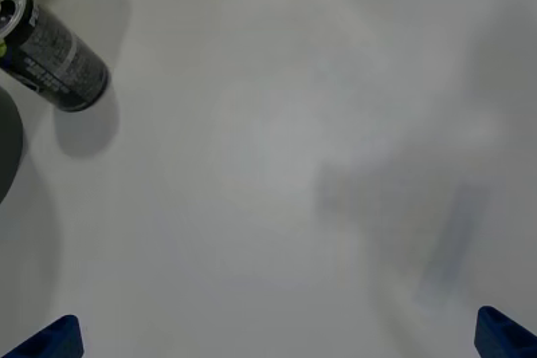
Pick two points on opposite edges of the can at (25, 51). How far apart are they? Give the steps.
Actual span ≈ 4.8 cm
Endpoints: (7, 70), (57, 18)
Apparent span = √((57 - 7)² + (70 - 18)²) = 72 px
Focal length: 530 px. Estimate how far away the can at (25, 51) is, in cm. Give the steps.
Depth = focal length × actual span / apparent span = 530 × 4.8 / 72 = 35.3 cm
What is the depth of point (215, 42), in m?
0.405
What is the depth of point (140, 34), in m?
0.423
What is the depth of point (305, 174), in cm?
35.8
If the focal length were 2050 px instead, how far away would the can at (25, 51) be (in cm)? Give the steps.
Depth = focal length × actual span / apparent span = 2050 × 4.8 / 72 = 136.7 cm
